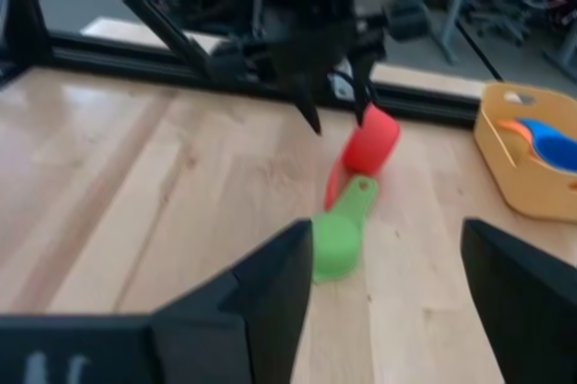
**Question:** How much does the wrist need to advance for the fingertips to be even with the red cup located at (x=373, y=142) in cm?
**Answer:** About 30.6 centimeters, forward only.

